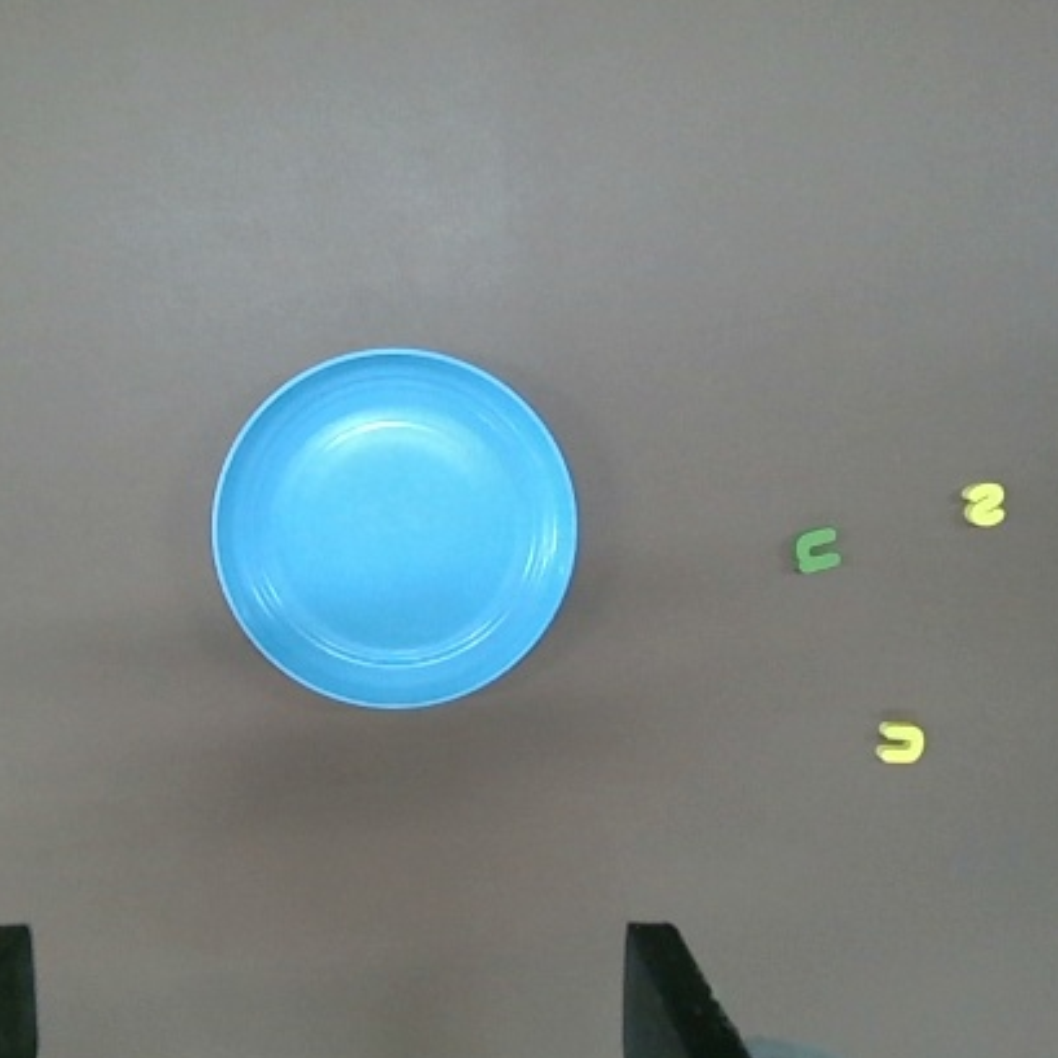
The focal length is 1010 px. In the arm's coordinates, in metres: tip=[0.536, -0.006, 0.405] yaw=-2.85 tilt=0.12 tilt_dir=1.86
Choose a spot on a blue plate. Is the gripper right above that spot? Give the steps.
Blue plate: at (394, 529)
Spot straight below the gripper: (377, 527)
Error right in the picture ≈ 0.010 m
Error up in the picture ≈ -0.001 m
Picture right, in the arm's axes = (cos(yaw), sin(yaw)) = (cos(-2.85), sin(-2.85)) = (-0.958, -0.287)
Picture up, in the arm's axes = (-sin(yaw), cos(yaw)) = (0.287, -0.958)
Move = error right × picture right + error up × picture up = 0.010 × (-0.958, -0.287) + (-0.001) × (0.287, -0.958) = (-0.010, -0.002) m
Goal = tip + move = (0.536, -0.006) + (-0.010, -0.002) = (0.526, -0.008) m
Length of the move = √((-0.010)² + (-0.002)²) = 0.010 m
Lined up (within 0.02 m)? 0.010 < 0.02, so yes
